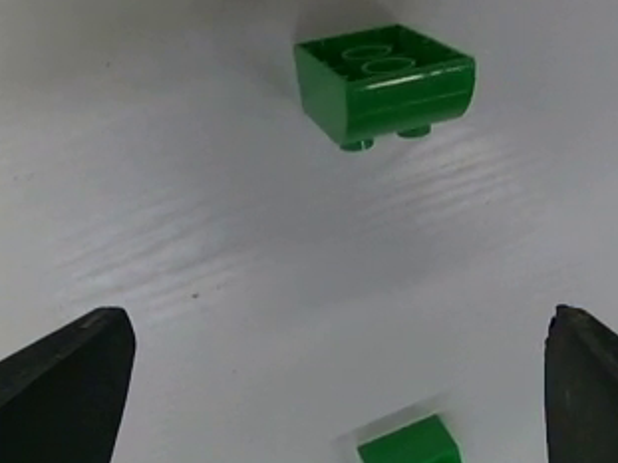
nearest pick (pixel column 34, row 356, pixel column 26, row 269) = Pixel column 34, row 356
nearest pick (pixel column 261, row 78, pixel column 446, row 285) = Pixel column 261, row 78
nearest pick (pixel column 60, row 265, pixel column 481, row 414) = Pixel column 60, row 265
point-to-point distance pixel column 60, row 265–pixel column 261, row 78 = 3 in
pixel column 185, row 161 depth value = 9 in
